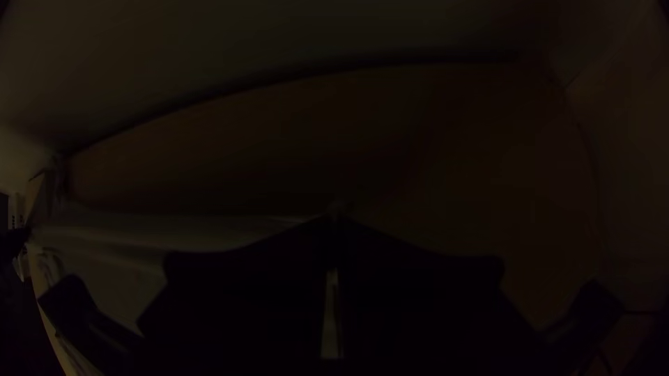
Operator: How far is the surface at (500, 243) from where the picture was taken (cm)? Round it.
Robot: 15 cm
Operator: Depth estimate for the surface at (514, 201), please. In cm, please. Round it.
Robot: 15 cm
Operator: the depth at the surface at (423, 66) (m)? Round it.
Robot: 0.19 m
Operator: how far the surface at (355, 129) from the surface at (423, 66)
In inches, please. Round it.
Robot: 3 in
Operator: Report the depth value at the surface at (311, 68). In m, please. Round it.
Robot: 0.21 m
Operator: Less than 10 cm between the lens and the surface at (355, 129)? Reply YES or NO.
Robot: NO
